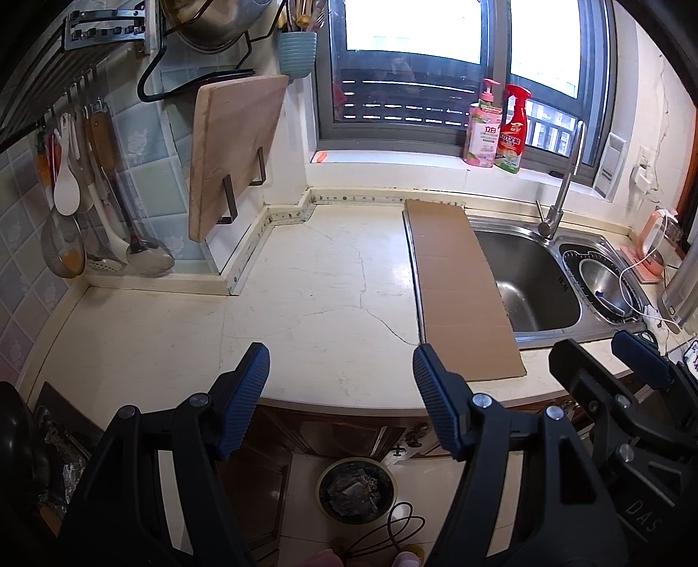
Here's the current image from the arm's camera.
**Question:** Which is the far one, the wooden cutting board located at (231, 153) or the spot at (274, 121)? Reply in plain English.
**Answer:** Of the pair the wooden cutting board located at (231, 153) and the spot at (274, 121), the one farther out is the spot at (274, 121).

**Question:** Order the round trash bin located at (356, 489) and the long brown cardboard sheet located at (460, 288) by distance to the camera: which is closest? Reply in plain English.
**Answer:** Of the long brown cardboard sheet located at (460, 288) and the round trash bin located at (356, 489), the one nearer the lens is the long brown cardboard sheet.

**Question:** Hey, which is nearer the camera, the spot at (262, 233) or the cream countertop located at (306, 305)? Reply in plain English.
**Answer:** Of the spot at (262, 233) and the cream countertop located at (306, 305), the camera is closer to the cream countertop located at (306, 305).

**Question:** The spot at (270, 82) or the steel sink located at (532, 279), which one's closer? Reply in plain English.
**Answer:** Between the steel sink located at (532, 279) and the spot at (270, 82), the one that comes first in depth is the spot at (270, 82).

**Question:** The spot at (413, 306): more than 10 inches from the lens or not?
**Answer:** Yes.

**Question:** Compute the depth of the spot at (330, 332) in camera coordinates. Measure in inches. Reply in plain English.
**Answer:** The spot at (330, 332) sits 16.6 inches from the camera.

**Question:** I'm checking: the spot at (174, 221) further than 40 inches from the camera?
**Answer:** No.

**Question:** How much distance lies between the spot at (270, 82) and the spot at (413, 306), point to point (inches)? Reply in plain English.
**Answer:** Going straight from the spot at (270, 82) to the spot at (413, 306) covers 18.2 inches.

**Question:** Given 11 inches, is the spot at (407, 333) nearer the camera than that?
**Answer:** No.

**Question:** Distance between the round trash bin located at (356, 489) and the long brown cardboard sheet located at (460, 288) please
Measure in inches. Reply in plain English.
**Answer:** The real-world distance between the round trash bin located at (356, 489) and the long brown cardboard sheet located at (460, 288) is approximately 31.0 inches.

